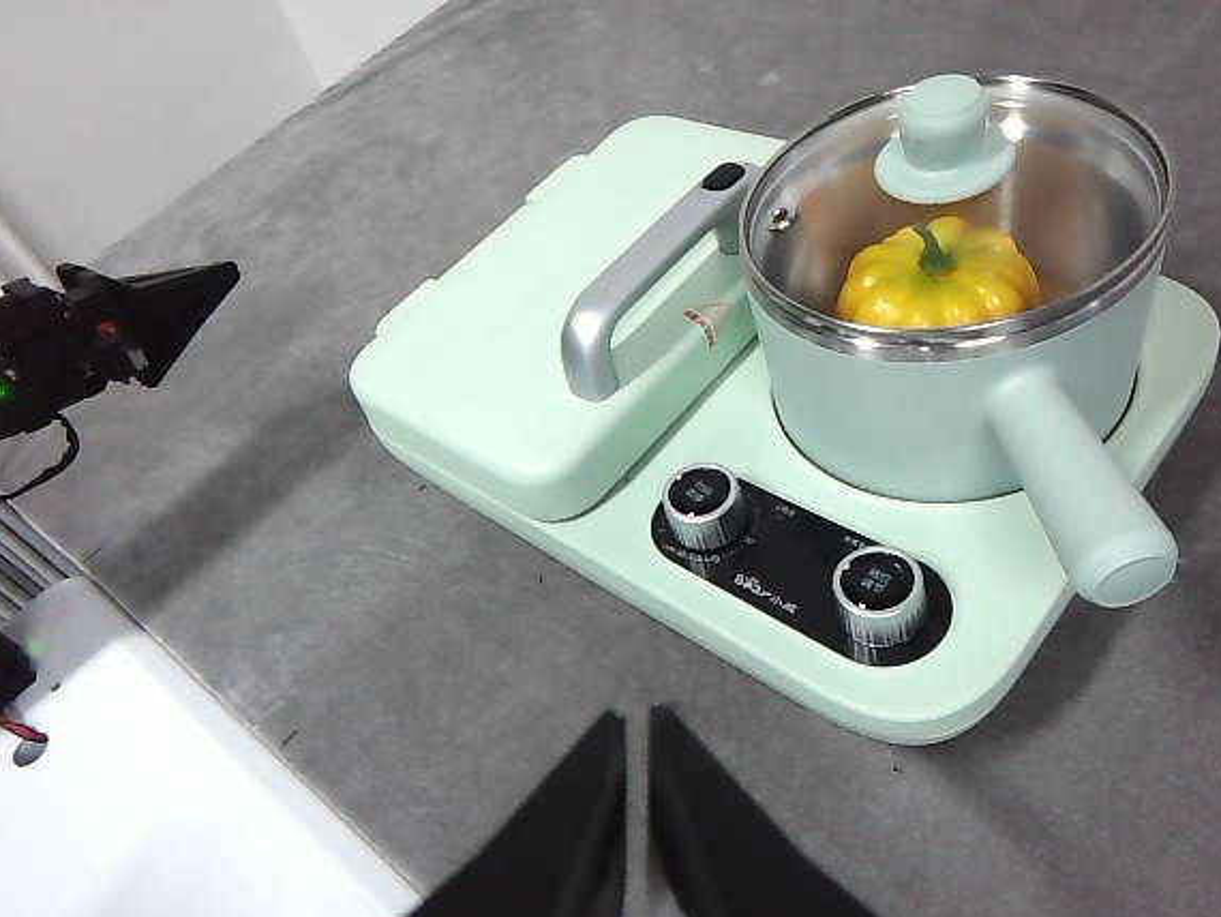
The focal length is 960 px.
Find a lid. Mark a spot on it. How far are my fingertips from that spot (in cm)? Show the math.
Where the fingertips would meet: pixel (639, 743), depth ≈ 12.3 cm
Lid: pixel (1031, 159), depth ≈ 37.9 cm
Forward = object depth - fingertip depth = 37.9 - 12.3 = 25.6 cm
Right of the fingertips ≈ 15.5 cm
Down from the fingertips ≈ -16.7 cm
Total distance = sqrt(forward^2 + right^2 + down^2) = sqrt(25.6^2 + 15.5^2 + (-16.7)^2) = 34.3 cm
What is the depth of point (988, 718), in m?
0.389
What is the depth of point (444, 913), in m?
0.077
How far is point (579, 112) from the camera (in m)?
0.775
